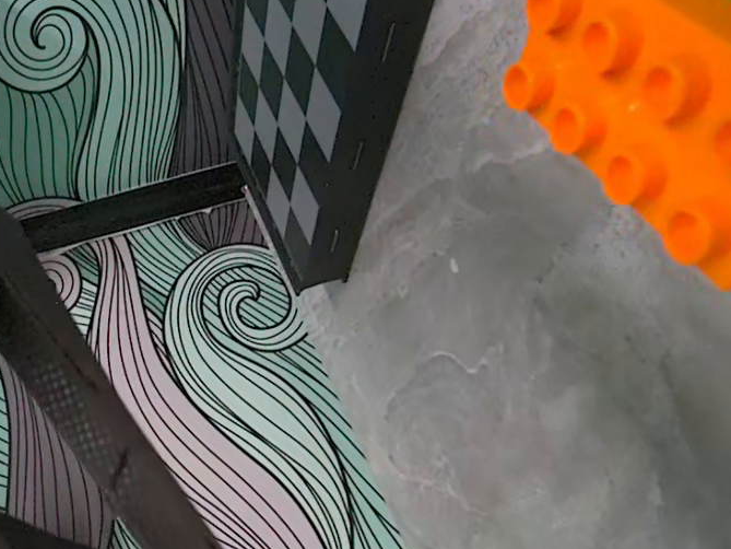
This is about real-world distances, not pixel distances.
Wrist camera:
measured distance the spot at (x=399, y=272) to the spot at (x=353, y=232): 0.053 m
the spot at (x=353, y=232) depth beyond the spot at (x=459, y=164): 0.121 m
closest between the spot at (x=399, y=272) and the spot at (x=314, y=514): the spot at (x=399, y=272)
the spot at (x=232, y=296) vs the spot at (x=490, y=375) depth delta: 0.333 m
the spot at (x=0, y=79) camera depth: 0.656 m
